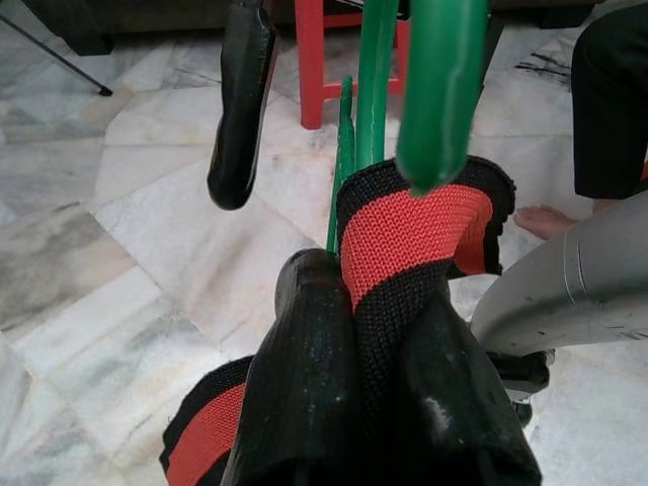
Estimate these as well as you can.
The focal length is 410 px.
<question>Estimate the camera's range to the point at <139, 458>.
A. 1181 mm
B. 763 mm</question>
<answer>B</answer>
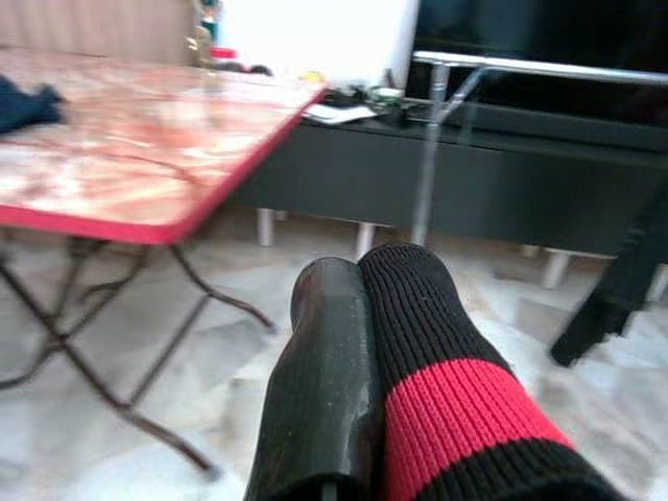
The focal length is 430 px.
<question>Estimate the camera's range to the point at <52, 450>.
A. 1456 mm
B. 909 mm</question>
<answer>B</answer>
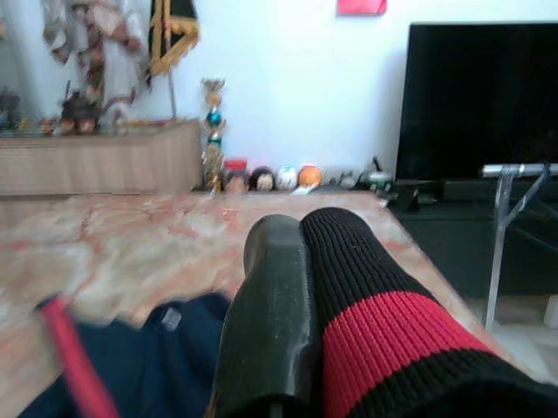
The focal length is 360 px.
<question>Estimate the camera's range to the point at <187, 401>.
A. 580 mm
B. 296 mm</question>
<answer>B</answer>
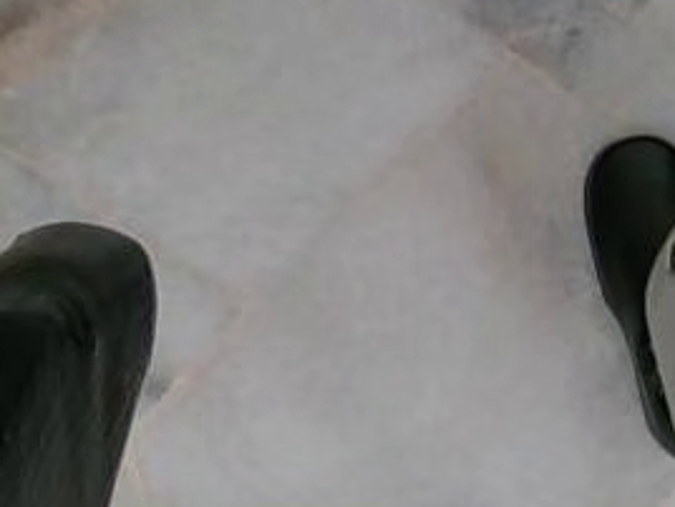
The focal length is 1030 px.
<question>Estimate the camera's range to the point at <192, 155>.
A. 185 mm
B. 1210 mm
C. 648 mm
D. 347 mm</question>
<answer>C</answer>
